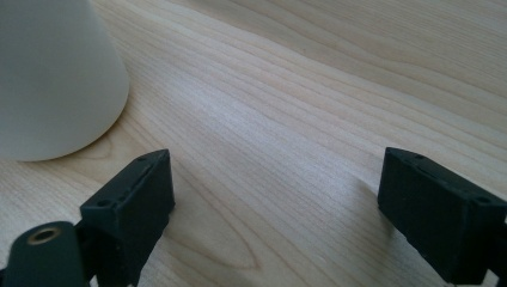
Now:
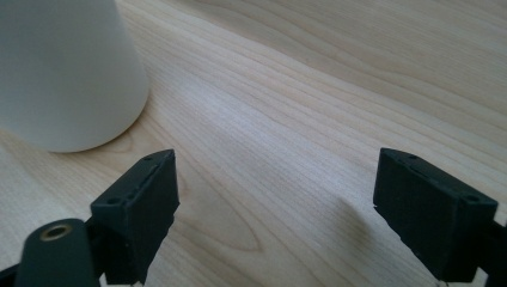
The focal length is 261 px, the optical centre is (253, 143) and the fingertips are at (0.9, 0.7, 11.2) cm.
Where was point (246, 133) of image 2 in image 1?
[239, 133]
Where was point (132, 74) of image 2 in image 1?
[108, 71]
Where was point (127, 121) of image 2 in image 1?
[106, 123]
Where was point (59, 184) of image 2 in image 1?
[28, 198]
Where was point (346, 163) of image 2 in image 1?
[350, 164]
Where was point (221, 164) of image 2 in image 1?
[212, 169]
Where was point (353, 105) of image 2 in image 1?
[356, 99]
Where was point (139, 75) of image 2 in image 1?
[117, 72]
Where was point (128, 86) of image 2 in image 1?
[104, 85]
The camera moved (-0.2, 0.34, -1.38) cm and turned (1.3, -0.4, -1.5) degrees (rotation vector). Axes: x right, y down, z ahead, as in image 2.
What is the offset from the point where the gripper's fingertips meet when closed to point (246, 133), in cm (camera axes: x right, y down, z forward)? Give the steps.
Same point in image 1: (239, 133)
Lens distortion: small
Without the rotation = (239, 133) rotated by (-1.3, 0.4, 1.5) degrees = (241, 139)
Disparity in y = 139 − 133 = 6 px, too small to triangulate
Depth by eye ≈ 13.6 cm
Right of the camera = (x − centre x) × depth ÷ focal length = (246 − 253) × 13.6 ÷ 261 = -0.4 cm
Down from the camera = (y − centre y) × depth ÷ focal length = (133 − 143) × 13.6 ÷ 261 = -0.5 cm
Offset = (right, down, depth) − fingertips = (-0.4, -0.5, 13.6) − (0.9, 0.7, 11.2) = (-1.3, -1.2, 2.4) cm
Between the fingers? no
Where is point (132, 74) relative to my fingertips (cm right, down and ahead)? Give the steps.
Same point in image 1: (108, 71)
Lens distortion: small
Without the rotation = (108, 71) rotated by (-1.3, 0.4, 1.5) degrees = (113, 74)
Disparity in x = 113 − 132 = -19 px
Pixels from centre = 113 − 253 = -140 px
Depth = (focal length × move right − pixels from centre × move ahead) ÷ disparity = (261 × (-0.2) − (-140) × (-1.38)) ÷ (-19) = (-52.2 − 193.2) ÷ (-19) = -245.4 ÷ (-19) = 12.9 cm
Right of the camera = (x − centre x) × depth ÷ focal length = (132 − 253) × 12.9 ÷ 261 = -6.0 cm
Down from the camera = (y − centre y) × depth ÷ focal length = (74 − 143) × 12.9 ÷ 261 = -3.4 cm
Offset = (right, down, depth) − fingertips = (-6.0, -3.4, 12.9) − (0.9, 0.7, 11.2) = (-6.9, -4.1, 1.7) cm
Between the fingers? no
